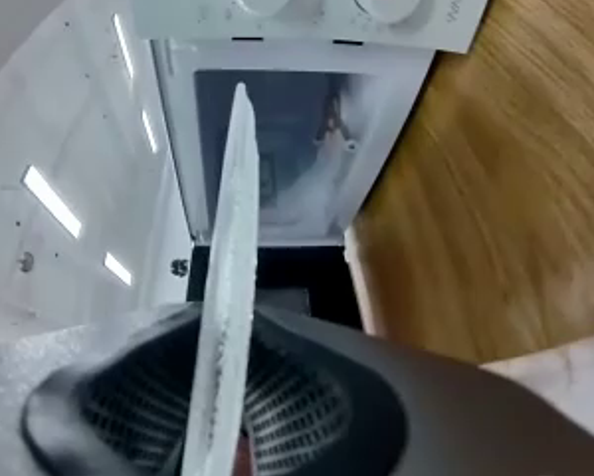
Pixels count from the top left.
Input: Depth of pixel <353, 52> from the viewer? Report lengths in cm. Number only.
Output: 20.9
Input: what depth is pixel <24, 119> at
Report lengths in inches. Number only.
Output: 91.7
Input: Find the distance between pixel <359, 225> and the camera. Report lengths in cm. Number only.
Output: 45.2
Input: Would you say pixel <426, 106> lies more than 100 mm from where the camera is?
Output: Yes
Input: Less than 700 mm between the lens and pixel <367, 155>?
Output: Yes
